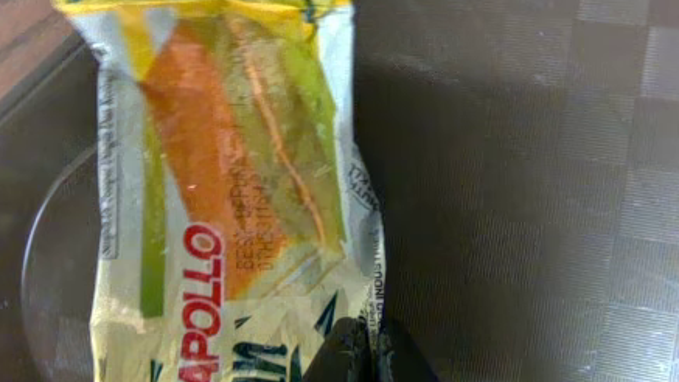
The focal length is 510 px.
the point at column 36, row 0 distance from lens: 0.123 meters
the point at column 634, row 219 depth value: 0.089 meters
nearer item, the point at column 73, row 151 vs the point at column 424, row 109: The point at column 424, row 109
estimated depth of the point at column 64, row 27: 0.122 meters
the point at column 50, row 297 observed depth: 0.121 meters
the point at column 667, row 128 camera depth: 0.087 meters
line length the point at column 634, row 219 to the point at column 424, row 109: 0.043 meters
